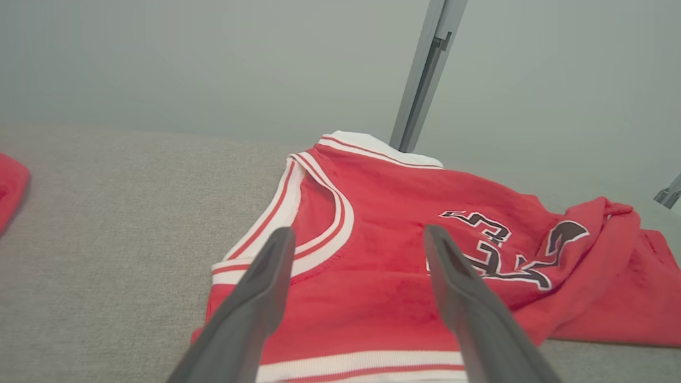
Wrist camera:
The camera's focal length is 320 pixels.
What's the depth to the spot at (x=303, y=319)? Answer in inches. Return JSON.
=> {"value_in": 6.5}
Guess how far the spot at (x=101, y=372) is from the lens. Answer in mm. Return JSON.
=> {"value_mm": 149}
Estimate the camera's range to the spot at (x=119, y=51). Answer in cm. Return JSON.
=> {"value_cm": 54.7}
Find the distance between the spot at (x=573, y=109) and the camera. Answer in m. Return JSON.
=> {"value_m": 0.756}
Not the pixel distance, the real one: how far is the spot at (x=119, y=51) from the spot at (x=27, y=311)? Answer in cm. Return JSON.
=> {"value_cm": 51.3}
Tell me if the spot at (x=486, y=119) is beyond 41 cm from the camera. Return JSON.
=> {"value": true}
